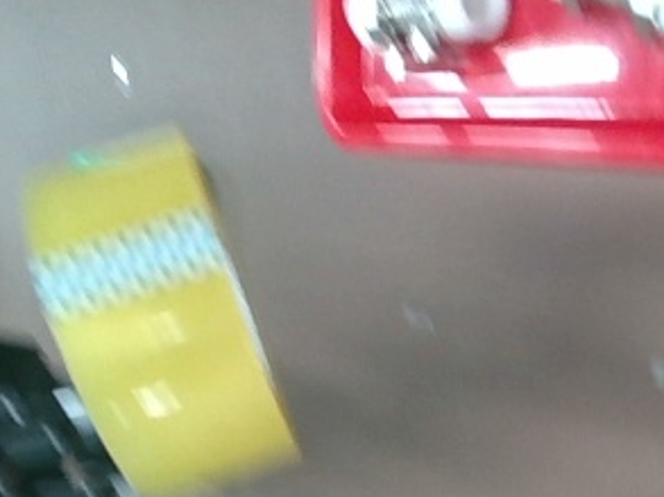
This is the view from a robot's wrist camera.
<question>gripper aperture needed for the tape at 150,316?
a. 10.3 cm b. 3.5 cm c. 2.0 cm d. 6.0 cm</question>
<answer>d</answer>
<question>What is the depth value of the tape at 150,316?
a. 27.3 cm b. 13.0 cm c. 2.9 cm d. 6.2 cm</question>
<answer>a</answer>
